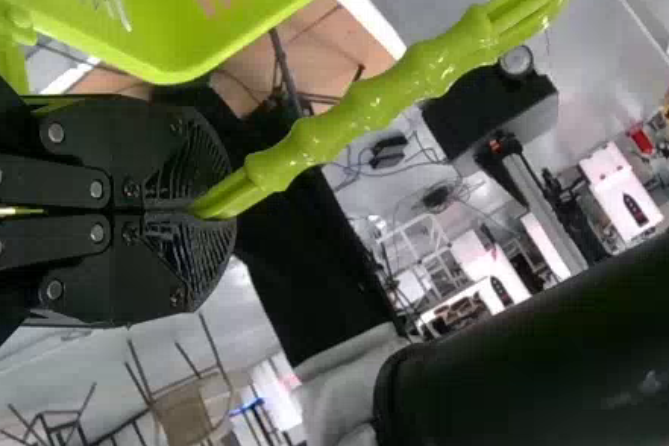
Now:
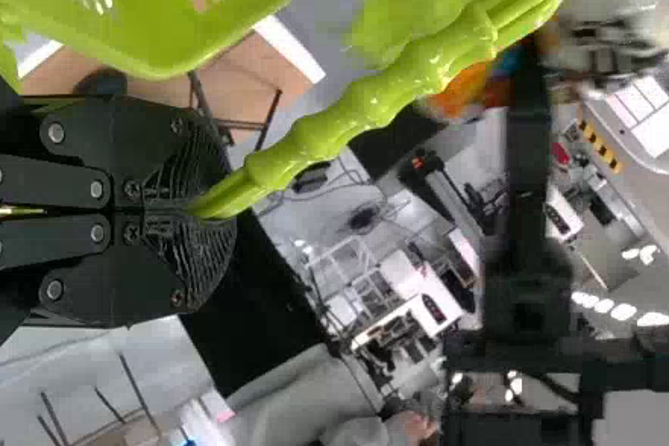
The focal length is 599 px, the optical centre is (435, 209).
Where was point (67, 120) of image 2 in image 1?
on the gripper
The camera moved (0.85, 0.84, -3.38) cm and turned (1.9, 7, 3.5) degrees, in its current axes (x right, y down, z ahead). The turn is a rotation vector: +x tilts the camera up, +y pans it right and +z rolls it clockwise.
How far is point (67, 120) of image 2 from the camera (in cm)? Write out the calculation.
Match in image 1: it moves with the camera, so can't triangulate
Estimated depth ~ 15.0 cm
